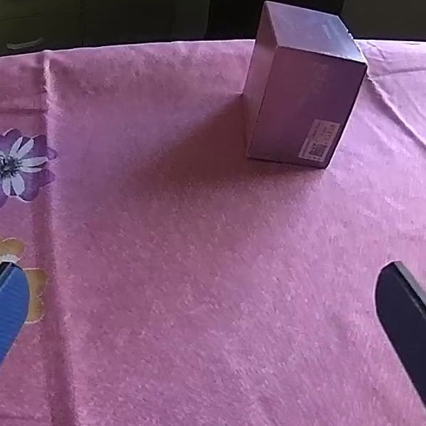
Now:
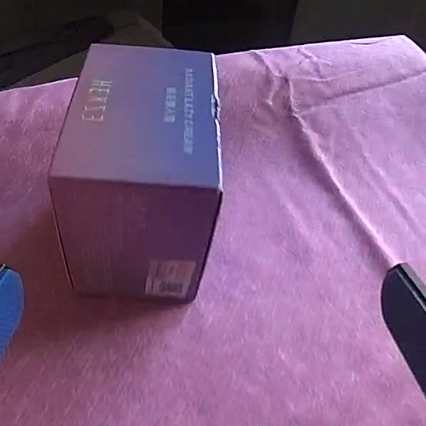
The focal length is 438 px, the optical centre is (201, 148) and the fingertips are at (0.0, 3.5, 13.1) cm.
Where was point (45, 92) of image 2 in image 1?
[203, 43]
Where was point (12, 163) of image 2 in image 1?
[184, 84]
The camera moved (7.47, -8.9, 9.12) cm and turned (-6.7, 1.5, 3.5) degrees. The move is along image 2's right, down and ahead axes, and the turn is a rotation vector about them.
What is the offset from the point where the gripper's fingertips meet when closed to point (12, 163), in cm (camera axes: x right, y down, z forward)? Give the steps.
Same point in image 1: (184, 84)
Lens distortion: too large to triangulate
Estimated depth ≈ 21.4 cm
Right of the camera ≈ -9.9 cm
Down from the camera ≈ 0.8 cm
From the fingertips = (right, down, depth) - fingertips = (-9.9, 0.8, 21.4) - (0.0, 3.5, 13.1) = (-9.9, -2.7, 8.3) cm
Is that point where the fingertips would close? no
